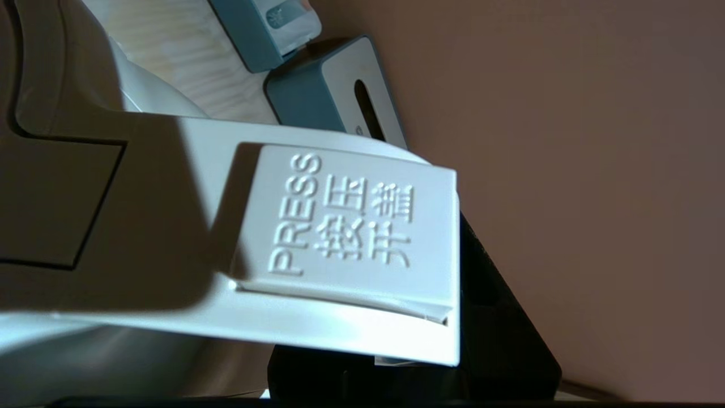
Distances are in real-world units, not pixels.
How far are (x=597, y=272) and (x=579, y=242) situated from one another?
58 mm

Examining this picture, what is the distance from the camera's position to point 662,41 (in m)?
0.305

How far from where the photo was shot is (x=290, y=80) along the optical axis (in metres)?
0.366

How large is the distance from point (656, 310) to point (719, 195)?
0.653 feet

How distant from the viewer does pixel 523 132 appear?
0.413 meters

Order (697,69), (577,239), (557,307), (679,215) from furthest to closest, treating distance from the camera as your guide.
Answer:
(557,307), (577,239), (679,215), (697,69)

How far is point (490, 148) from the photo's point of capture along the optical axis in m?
0.445

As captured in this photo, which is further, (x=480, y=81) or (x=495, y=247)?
(x=495, y=247)

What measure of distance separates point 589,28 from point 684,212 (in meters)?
0.227

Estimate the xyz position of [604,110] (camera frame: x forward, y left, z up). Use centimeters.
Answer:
(36.0, -24.2, 9.3)

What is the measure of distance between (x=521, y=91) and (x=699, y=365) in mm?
478

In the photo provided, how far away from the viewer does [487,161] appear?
459 millimetres

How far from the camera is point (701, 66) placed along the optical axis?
0.997ft

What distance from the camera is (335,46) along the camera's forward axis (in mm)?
377

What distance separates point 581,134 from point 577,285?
0.807ft

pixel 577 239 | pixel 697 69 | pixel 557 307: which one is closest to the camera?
pixel 697 69

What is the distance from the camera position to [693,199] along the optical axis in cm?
37.3

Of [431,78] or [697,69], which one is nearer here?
[697,69]

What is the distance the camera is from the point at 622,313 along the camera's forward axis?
0.512 metres

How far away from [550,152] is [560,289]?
0.783ft

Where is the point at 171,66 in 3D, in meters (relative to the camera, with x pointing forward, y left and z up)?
(0.318, 0.166, 0.120)

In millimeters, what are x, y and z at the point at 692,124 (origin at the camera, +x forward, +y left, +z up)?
(332, -305, 73)

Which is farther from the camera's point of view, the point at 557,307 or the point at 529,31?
the point at 557,307
